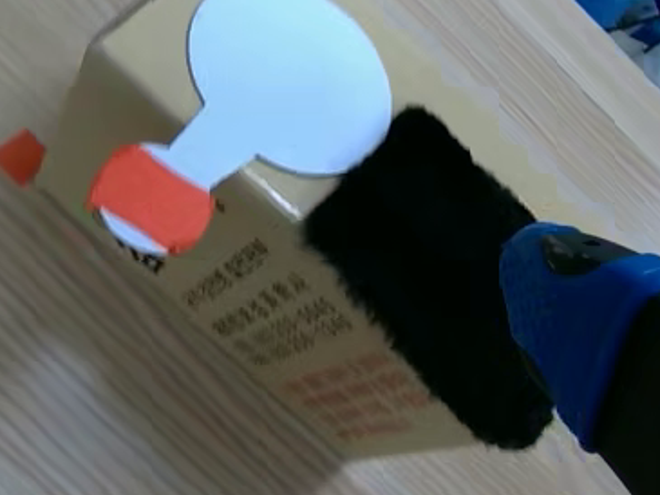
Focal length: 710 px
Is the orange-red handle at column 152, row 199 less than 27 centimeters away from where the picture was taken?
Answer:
yes
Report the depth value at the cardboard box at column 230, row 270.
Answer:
roughly 23.6 centimeters
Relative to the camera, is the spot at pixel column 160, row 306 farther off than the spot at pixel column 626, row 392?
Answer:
yes
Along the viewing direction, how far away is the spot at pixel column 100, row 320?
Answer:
roughly 26.8 centimeters
